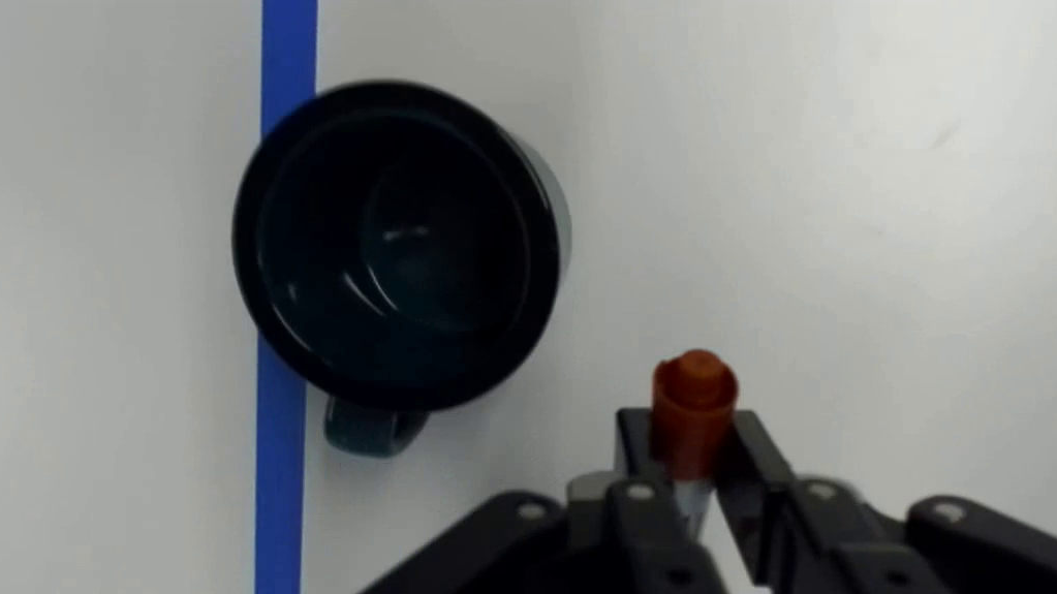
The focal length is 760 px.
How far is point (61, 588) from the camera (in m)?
0.39
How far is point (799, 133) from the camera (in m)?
0.30
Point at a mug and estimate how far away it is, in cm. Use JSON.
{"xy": [401, 248], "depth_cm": 31.1}
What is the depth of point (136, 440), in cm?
36.7
